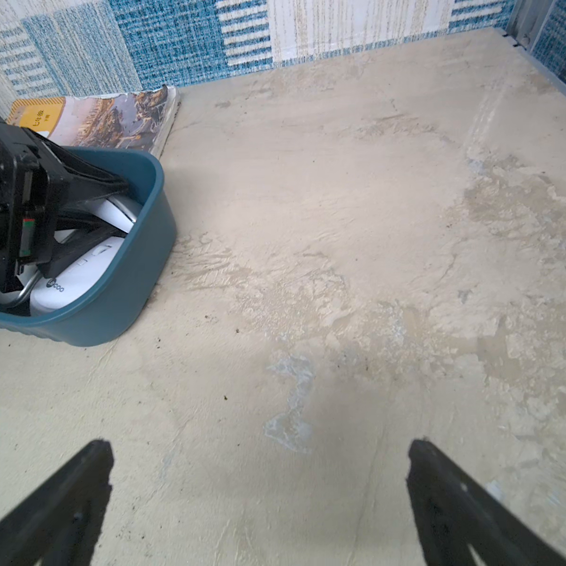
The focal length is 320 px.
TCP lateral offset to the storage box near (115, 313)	left 11 centimetres
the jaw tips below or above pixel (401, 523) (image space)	above
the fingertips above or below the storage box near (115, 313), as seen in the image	below
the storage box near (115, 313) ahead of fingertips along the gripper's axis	14 centimetres
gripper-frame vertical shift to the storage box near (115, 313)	down 4 centimetres
